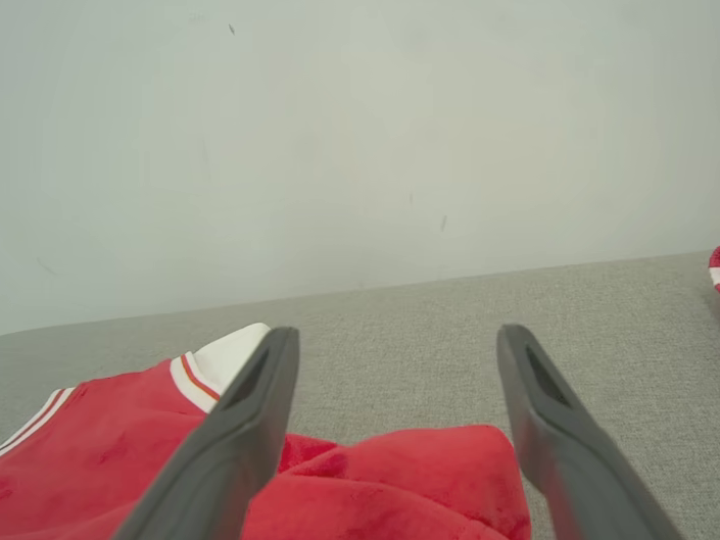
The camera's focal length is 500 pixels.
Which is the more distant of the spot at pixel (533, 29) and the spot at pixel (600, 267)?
The spot at pixel (533, 29)
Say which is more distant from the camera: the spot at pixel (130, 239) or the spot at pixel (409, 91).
The spot at pixel (130, 239)
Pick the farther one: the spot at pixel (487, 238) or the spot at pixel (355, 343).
The spot at pixel (487, 238)
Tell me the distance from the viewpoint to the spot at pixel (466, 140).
52.9 cm
